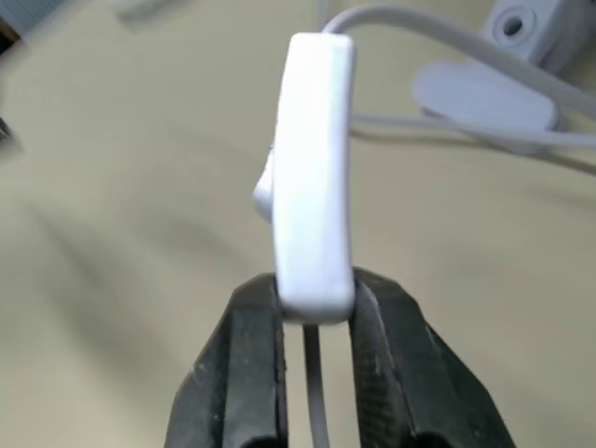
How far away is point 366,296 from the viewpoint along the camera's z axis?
0.270 feet

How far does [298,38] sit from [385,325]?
2.21 inches

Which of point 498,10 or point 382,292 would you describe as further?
point 498,10

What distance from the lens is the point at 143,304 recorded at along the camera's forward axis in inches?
10.36

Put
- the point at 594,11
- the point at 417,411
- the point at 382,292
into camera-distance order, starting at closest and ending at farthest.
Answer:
the point at 417,411 → the point at 382,292 → the point at 594,11

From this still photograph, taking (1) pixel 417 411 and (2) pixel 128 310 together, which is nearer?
(1) pixel 417 411

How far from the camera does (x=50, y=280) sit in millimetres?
310

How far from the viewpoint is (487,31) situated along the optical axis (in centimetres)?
24.3

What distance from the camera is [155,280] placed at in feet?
0.89

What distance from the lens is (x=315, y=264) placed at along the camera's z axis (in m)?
0.08

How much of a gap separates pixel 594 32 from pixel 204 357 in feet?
0.85

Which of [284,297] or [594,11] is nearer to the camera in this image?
[284,297]

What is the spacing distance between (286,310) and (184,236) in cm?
20.7

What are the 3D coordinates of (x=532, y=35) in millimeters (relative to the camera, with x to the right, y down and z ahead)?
(105, -85, 228)

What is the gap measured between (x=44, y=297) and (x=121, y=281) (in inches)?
2.49

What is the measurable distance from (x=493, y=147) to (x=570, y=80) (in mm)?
49

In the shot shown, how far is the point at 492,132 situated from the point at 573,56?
0.06 m

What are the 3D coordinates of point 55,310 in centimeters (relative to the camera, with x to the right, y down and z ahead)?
(-15.2, 5.4, 29.1)

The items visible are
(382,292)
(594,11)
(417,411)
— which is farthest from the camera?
(594,11)

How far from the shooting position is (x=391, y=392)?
0.216 ft

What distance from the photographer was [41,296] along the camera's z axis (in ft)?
1.00

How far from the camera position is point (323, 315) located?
8.5 cm

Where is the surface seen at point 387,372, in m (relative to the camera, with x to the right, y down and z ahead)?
(0.012, 0.021, 0.068)
